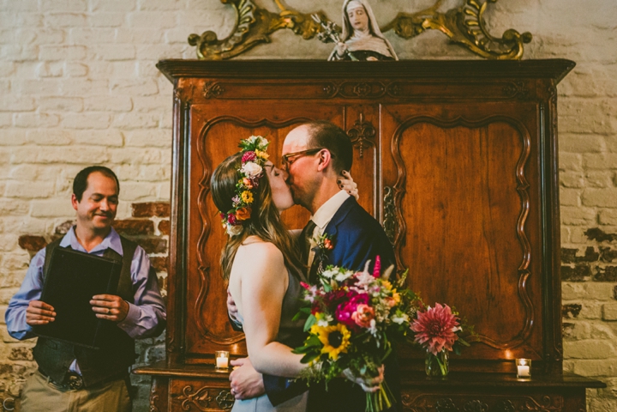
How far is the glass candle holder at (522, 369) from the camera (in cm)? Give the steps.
Edge pixels: (523, 358), (523, 378)
Actual span ≈ 10.3 cm
Span in pixels = 378 − 358 = 20 px
Focal length ≈ 570 px
Distance from the camera = focal length × actual span / span in pixels = 570 × 10.3 / 20 = 293.6 cm
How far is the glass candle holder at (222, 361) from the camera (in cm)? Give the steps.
Edge pixels: (222, 350), (222, 370)
Actual span ≈ 10.3 cm
Span in pixels = 370 − 350 = 20 px
Distance from the camera = focal length × actual span / span in pixels = 570 × 10.3 / 20 = 293.6 cm
